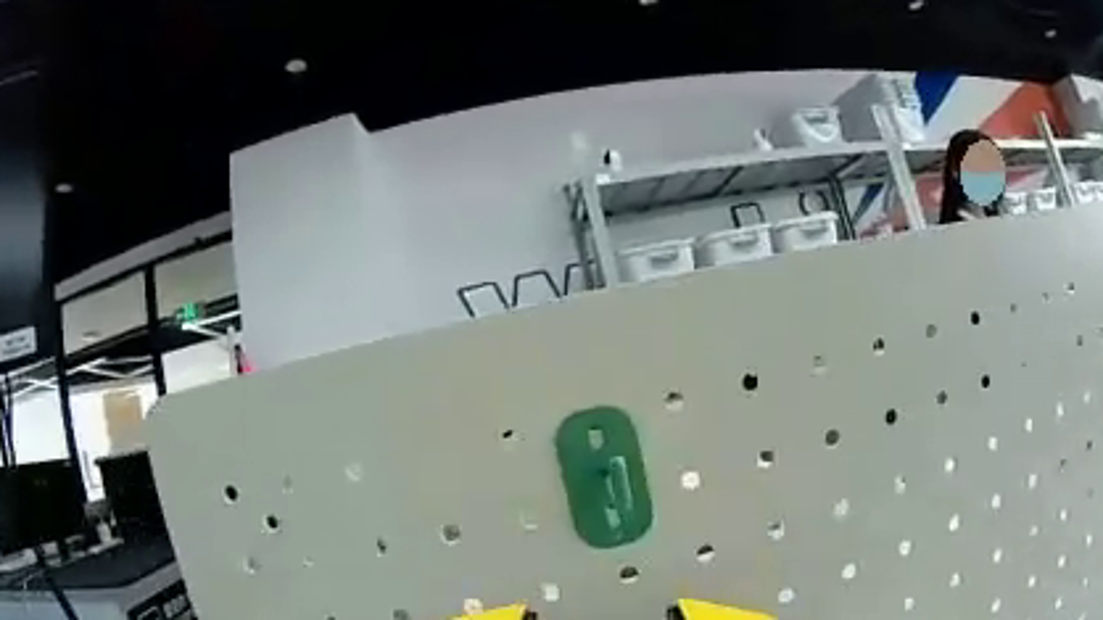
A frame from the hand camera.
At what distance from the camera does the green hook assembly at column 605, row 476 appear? 16.8 cm
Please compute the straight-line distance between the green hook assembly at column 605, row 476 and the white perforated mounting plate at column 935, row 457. 12.4 cm
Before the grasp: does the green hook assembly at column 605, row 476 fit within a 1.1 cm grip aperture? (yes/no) no
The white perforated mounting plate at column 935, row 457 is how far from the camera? 17.8 cm
